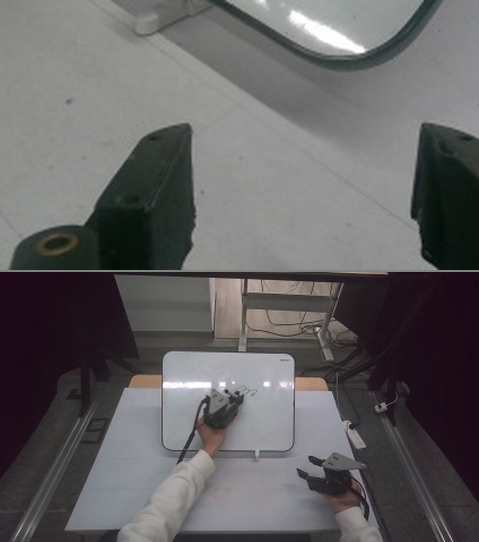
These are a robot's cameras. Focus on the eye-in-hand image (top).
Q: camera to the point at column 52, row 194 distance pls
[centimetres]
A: About 16.6 centimetres
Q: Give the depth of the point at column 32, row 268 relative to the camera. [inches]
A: About 2.5 inches
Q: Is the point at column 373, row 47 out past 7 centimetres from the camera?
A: Yes
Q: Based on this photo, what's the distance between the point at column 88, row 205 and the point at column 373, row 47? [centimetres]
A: About 11.4 centimetres
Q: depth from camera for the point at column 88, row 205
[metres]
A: About 0.164 metres
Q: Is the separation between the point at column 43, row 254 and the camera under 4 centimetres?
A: No
